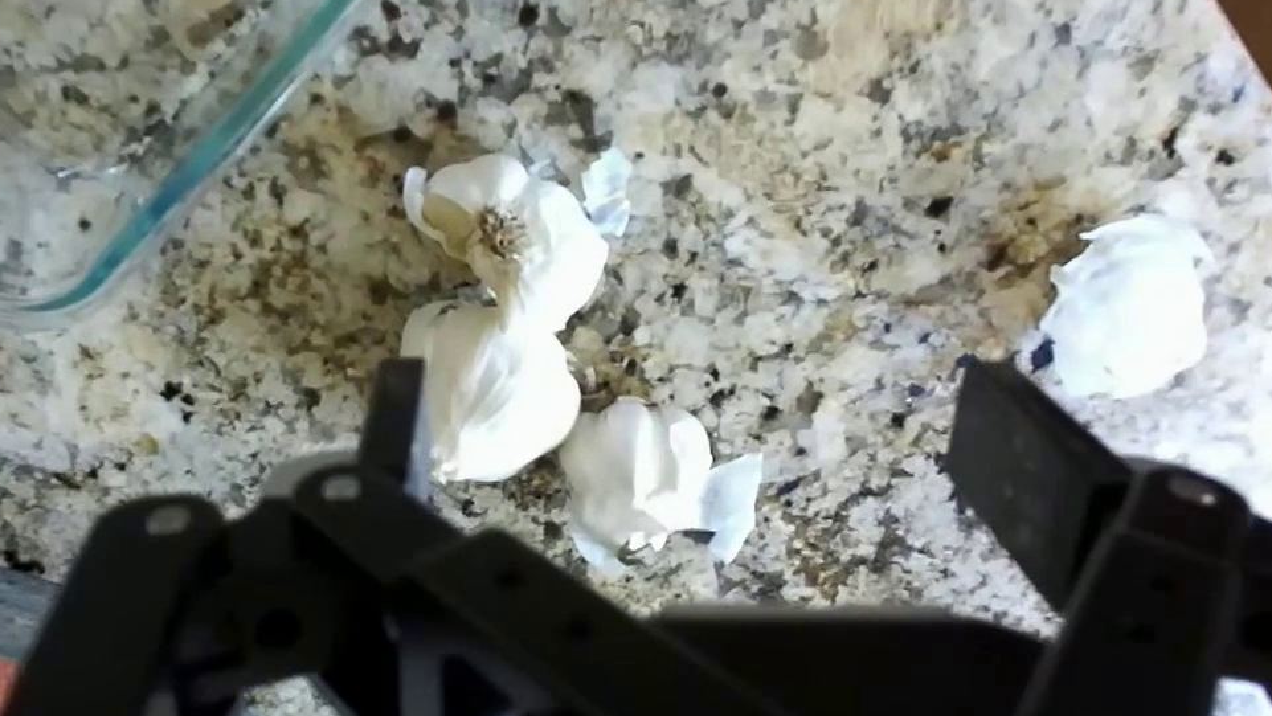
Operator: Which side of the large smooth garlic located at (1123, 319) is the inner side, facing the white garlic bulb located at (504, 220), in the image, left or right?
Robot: left
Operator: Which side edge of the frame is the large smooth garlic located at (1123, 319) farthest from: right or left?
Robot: left
